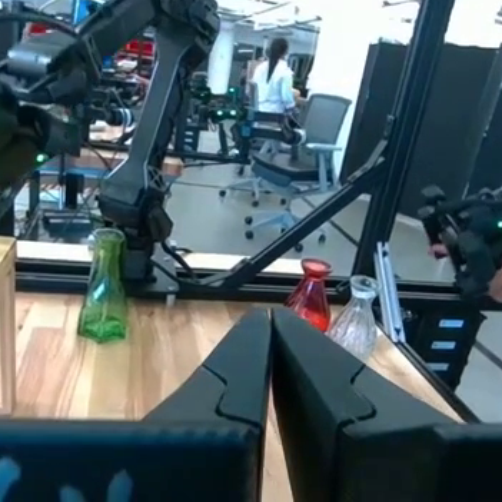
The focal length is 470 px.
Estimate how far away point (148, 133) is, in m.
0.622
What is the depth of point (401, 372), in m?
0.593
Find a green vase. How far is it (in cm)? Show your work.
Location: (103, 316)
Edges: (102, 229), (102, 342)
Apparent span = 342 − 229 = 113 px
Physical span ≈ 13.6 cm
Distance = focal length × physical span ÷ apparent span = 470 × 13.6 ÷ 113 = 56.6 cm
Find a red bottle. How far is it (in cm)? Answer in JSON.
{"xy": [306, 301], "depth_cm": 62.8}
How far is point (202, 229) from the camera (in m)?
3.399
